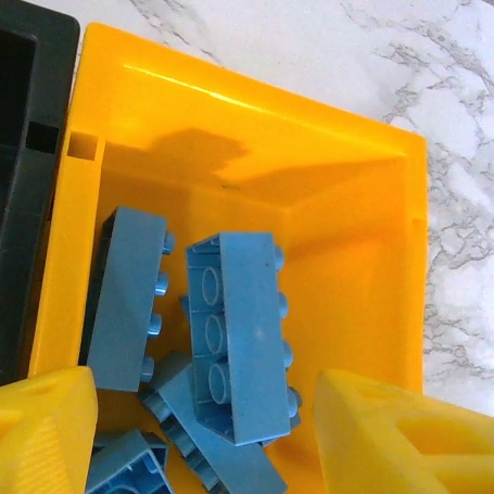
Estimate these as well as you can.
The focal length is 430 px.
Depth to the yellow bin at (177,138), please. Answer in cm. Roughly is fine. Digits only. 15
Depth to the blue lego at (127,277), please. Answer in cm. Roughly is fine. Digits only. 15
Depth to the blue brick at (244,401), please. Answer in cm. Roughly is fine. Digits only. 13
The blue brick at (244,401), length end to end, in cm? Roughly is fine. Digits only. 6
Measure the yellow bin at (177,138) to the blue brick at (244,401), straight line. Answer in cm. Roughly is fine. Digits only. 9
